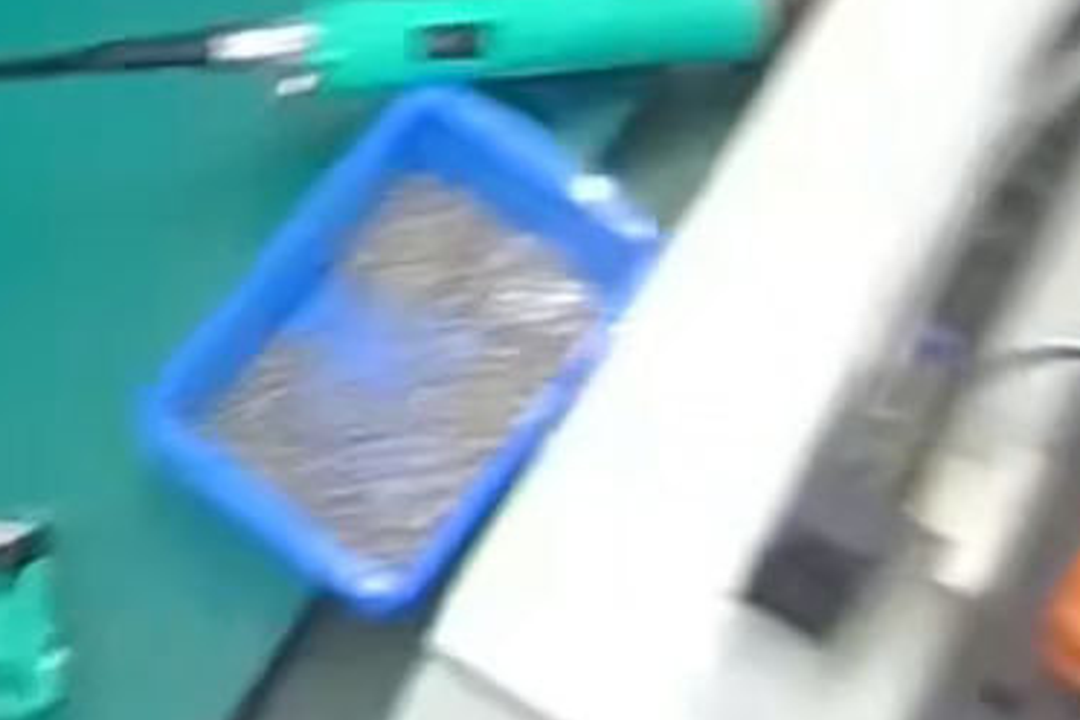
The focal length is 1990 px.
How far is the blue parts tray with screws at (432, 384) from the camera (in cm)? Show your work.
Edges: (551, 136), (250, 540)
True size ≈ 15.5 cm
Size in the image = √((551 - 250)² + (540 - 136)²) = 504 px
Depth = focal length × true size / size in the image = 1990 × 15.5 / 504 = 61.2 cm
